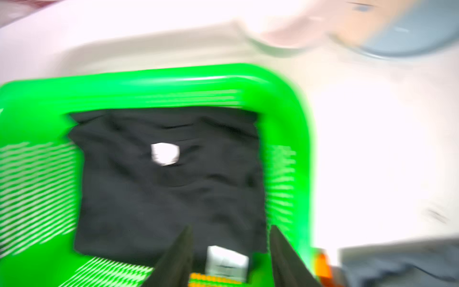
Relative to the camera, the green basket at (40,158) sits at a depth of 22 centimeters.
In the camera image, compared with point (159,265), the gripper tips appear higher.
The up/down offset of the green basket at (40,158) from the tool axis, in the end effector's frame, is 3 centimeters down.
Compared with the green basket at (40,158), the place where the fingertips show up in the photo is lower.
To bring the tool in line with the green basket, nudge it left.
